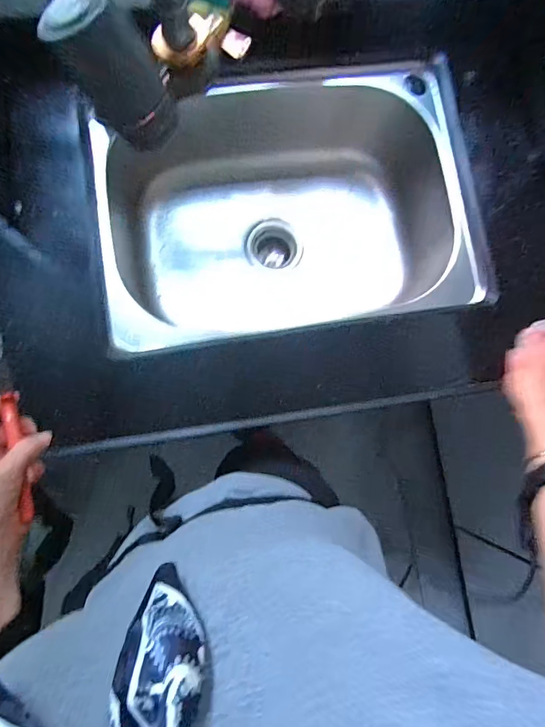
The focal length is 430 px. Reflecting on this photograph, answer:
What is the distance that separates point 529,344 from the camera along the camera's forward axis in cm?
58.7

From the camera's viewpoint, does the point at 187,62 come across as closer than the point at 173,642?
No

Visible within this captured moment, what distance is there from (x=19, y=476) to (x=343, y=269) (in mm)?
731

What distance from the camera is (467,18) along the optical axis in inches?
25.72

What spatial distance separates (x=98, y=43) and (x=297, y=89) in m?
0.32

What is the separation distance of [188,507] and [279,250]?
23.03 inches

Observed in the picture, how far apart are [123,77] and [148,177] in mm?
153

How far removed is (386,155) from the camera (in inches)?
30.49

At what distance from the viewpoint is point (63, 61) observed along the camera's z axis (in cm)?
58.4

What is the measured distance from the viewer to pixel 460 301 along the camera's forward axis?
646 mm

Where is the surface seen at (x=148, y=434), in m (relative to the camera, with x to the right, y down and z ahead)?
(-0.163, 0.093, 0.564)

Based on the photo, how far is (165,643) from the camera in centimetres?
17.9

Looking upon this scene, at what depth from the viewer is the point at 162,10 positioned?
0.34 metres

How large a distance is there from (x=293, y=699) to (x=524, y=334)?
1.915ft

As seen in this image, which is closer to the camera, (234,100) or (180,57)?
(180,57)

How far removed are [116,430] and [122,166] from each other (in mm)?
431

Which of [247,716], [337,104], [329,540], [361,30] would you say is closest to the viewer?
[247,716]

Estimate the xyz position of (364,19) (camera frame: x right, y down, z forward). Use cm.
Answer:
(14.4, -53.5, 66.5)

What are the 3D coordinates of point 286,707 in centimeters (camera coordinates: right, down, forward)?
(0.5, 13.4, 16.6)

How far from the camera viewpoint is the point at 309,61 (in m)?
0.70

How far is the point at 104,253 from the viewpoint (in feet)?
2.03

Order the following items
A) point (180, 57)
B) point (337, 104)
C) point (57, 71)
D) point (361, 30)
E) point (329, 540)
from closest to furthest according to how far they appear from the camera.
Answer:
point (329, 540)
point (180, 57)
point (57, 71)
point (361, 30)
point (337, 104)

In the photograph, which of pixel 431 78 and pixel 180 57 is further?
pixel 431 78
